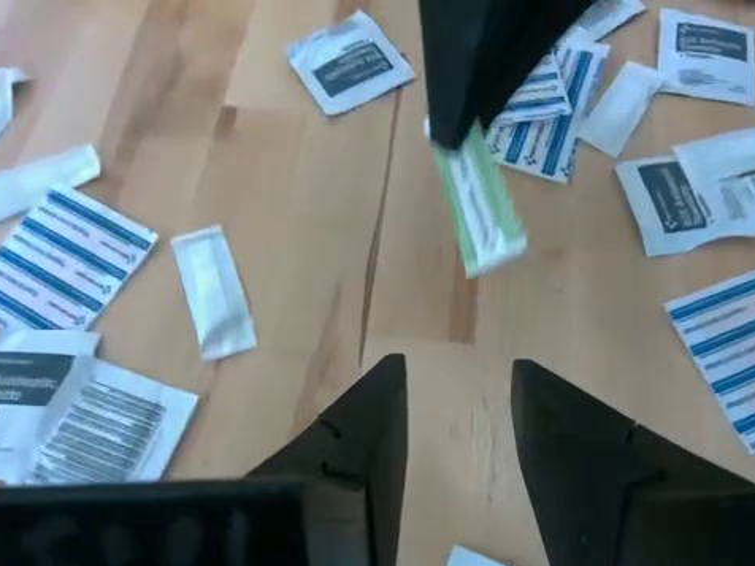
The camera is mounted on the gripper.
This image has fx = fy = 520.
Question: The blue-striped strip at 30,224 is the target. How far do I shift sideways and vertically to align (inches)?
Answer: left: 7.1 inches, then up: 0.3 inches

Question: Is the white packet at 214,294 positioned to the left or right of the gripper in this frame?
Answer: left

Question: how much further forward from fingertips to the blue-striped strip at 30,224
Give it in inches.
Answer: 4.8 inches

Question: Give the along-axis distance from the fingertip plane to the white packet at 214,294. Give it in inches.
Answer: 4.0 inches

